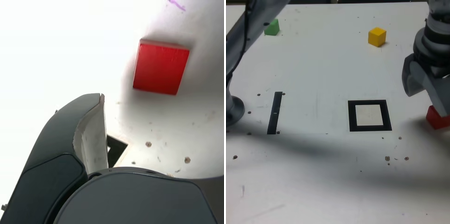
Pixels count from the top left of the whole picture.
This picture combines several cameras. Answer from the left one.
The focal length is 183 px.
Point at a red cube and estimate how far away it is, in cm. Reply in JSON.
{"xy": [161, 67], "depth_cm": 15.8}
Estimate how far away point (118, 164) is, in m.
0.26
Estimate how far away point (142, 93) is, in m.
0.21
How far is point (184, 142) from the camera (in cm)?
22.8
